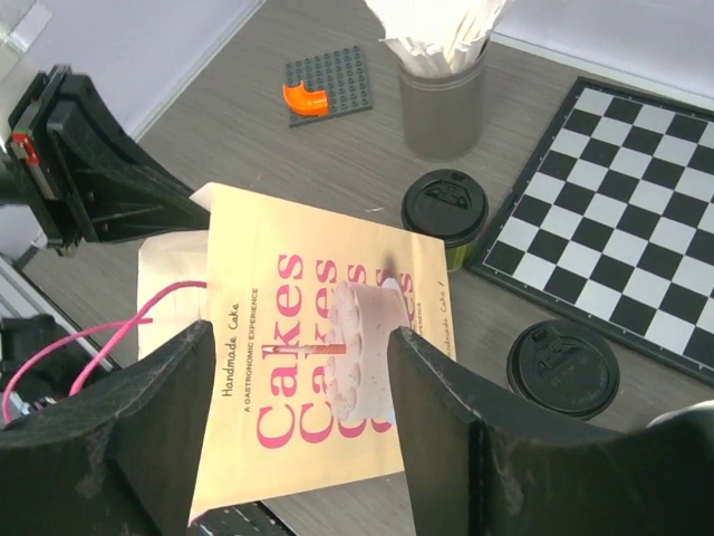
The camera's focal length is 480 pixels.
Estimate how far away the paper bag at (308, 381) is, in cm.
34.9
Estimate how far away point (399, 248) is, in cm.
43.4
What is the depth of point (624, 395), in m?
0.499
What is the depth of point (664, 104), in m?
0.591
